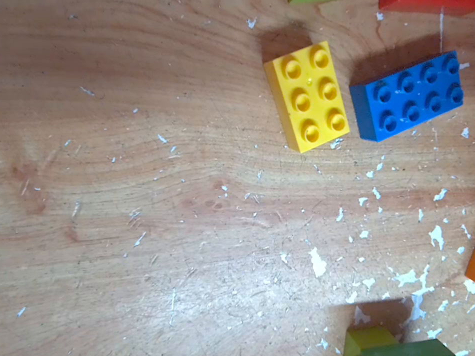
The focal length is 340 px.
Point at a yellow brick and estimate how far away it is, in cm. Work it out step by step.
Location: (302, 77)
Edges: (277, 108), (339, 88)
Size in pixels = sqrt((339 - 277)**2 + (108 - 88)**2) = 65 px
True size ~ 3.5 cm
Distance from the camera = focal length * true size / size in pixels = 340 * 3.5 / 65 = 18.3 cm
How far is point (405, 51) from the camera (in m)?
0.21
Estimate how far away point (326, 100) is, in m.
0.18
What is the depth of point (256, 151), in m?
0.20
